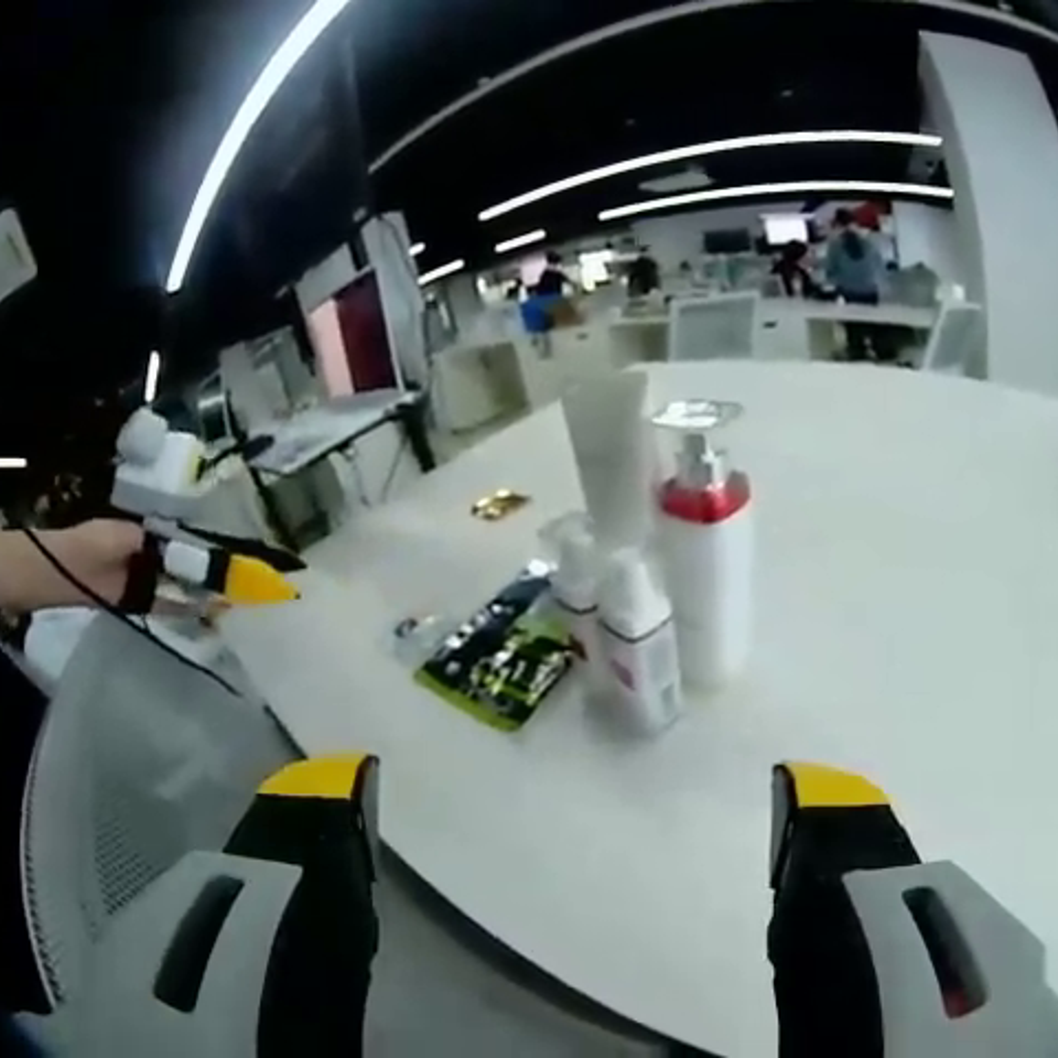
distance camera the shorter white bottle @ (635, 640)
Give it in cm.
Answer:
20.4 centimetres
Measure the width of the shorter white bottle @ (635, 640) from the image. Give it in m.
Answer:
0.035 metres
